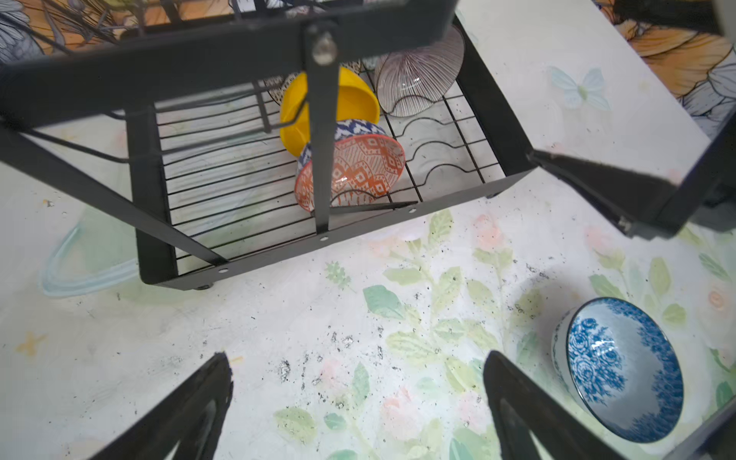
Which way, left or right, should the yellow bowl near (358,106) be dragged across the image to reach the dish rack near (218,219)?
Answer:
left
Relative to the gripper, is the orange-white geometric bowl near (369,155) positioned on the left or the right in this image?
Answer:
right
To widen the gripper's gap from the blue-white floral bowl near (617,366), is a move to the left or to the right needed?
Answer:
left
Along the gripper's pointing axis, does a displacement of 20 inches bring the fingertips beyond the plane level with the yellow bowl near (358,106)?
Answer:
Yes
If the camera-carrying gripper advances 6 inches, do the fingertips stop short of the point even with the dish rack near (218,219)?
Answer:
Yes
